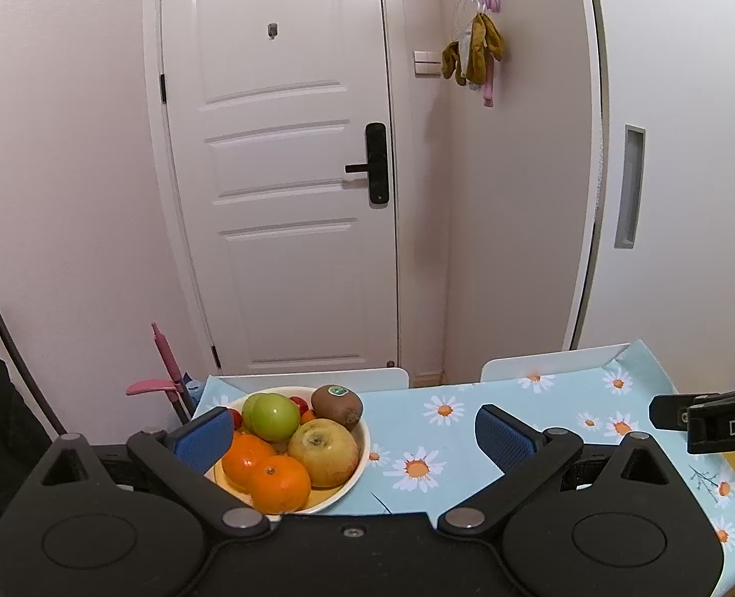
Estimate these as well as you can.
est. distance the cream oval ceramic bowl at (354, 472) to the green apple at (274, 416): 10 centimeters
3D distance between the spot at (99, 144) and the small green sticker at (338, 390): 98 centimeters
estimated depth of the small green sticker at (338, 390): 41 centimeters
